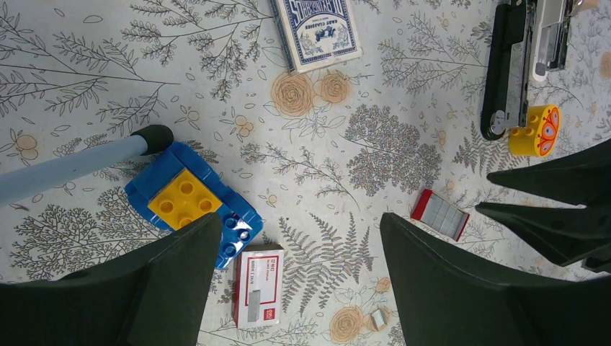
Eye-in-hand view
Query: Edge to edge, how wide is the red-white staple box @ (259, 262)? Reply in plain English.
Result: 1.5 inches wide.
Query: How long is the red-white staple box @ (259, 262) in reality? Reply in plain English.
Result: Around 2.8 inches, longest side.
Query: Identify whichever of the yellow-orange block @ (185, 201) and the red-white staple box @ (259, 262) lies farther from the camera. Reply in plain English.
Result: It's the red-white staple box.
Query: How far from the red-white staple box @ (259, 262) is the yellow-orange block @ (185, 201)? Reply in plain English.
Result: Looks like 3.8 inches.
